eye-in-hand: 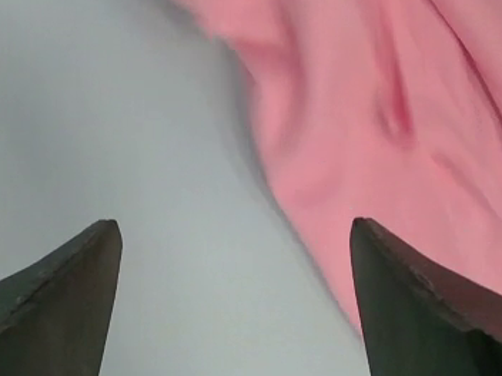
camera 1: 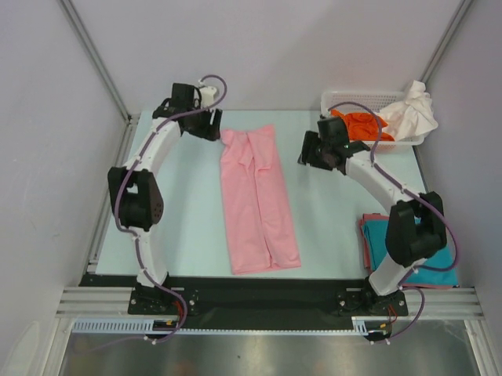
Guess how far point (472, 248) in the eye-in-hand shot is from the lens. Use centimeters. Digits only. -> 30.8
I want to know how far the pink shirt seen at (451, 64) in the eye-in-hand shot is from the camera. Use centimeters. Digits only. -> 30.0
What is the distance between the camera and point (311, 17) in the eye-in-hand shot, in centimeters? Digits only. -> 29.3
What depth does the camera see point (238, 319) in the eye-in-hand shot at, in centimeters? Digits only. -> 30.8
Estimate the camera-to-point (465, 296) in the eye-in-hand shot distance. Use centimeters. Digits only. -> 9.1
